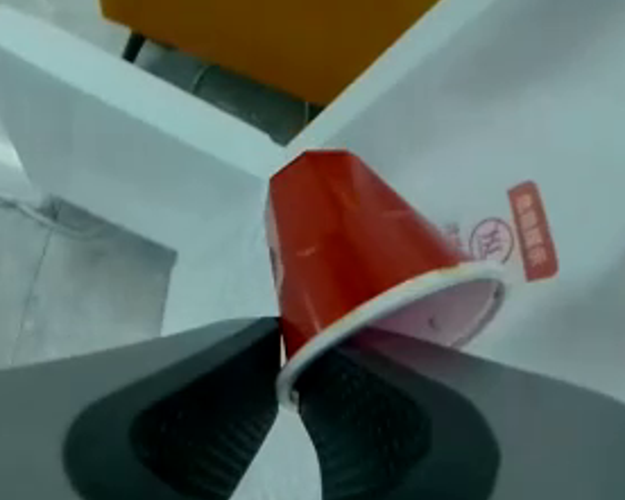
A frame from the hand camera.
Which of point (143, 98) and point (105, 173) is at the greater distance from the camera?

Point (105, 173)

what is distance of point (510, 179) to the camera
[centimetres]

Approx. 12.3 cm

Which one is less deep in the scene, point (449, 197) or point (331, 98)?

Point (449, 197)

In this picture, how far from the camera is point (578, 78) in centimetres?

Approx. 9.6 cm

